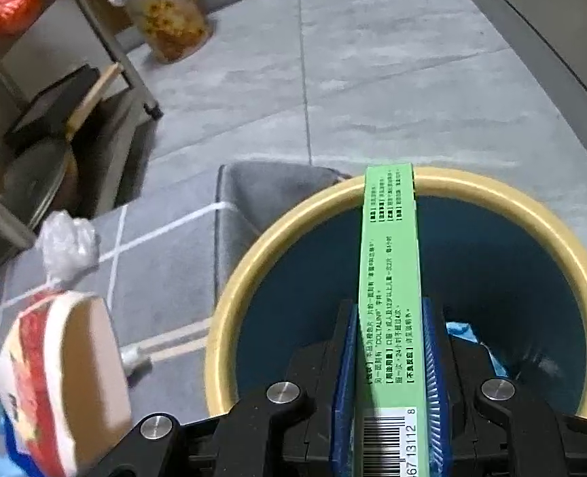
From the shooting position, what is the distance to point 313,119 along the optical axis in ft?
2.60

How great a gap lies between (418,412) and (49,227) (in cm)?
44.8

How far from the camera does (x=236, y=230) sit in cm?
38.5

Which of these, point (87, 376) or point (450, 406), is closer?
point (450, 406)

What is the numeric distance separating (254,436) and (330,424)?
0.050 feet

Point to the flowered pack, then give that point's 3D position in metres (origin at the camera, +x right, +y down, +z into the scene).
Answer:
(58, 384), at (-0.085, 0.050, 0.123)

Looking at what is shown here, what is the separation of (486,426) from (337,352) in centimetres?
3.9

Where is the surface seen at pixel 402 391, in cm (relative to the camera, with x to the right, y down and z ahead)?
(2.6, 4.0, 10.0)

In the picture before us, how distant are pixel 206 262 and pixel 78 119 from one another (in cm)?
59.2

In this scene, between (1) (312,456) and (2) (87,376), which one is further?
(2) (87,376)

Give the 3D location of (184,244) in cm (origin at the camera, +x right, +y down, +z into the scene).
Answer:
(-10.4, 0.7, 39.0)

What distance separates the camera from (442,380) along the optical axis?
3.27 inches

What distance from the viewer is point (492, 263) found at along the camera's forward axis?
1.004ft

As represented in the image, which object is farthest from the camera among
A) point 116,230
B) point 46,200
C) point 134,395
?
point 46,200

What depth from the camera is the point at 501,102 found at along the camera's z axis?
2.100 feet

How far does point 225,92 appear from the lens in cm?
98.0

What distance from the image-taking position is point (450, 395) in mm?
77

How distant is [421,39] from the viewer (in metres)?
0.83

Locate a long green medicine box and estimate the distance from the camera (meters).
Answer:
[391,276], 0.122 meters
